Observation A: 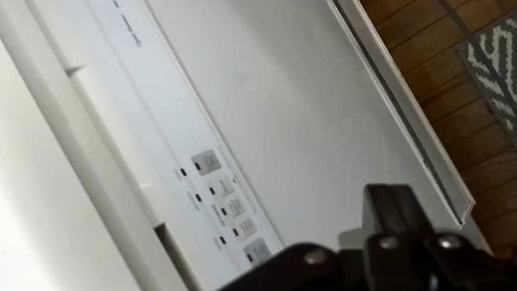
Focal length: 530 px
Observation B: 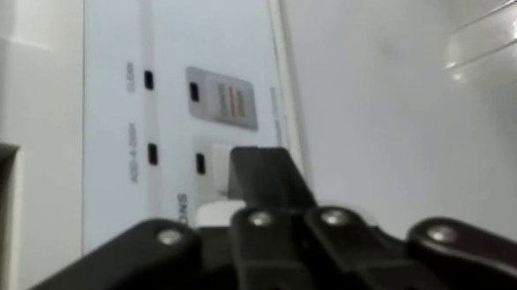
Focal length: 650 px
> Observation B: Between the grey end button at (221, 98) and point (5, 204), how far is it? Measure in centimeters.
Looks like 7.4 centimetres.
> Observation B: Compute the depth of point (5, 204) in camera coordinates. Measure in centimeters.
Around 13.9 centimetres.
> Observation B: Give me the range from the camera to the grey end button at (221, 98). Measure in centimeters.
The depth is 19.1 centimetres.
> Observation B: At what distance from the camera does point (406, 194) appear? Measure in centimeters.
I'd say 27.8 centimetres.
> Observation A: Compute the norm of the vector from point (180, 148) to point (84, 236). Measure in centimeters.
About 13.7 centimetres.
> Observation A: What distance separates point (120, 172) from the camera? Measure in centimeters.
Estimated at 34.3 centimetres.
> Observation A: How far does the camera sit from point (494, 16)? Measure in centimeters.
101.3 centimetres.
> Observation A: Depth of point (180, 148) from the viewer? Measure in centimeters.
The depth is 40.8 centimetres.
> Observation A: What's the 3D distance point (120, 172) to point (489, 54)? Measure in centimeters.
Looks like 90.4 centimetres.
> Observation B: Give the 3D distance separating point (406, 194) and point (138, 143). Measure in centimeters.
14.6 centimetres
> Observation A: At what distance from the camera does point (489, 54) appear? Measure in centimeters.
Around 103.2 centimetres.
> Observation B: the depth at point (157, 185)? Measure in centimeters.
Looks like 16.4 centimetres.
